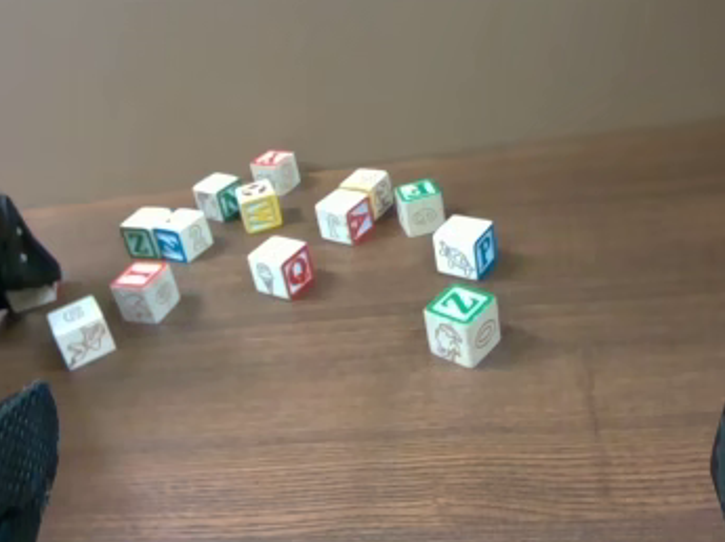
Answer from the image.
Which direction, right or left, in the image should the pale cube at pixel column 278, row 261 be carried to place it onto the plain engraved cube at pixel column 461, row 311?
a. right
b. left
a

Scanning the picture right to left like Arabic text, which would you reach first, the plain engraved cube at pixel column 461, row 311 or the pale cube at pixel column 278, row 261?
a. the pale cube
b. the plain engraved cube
b

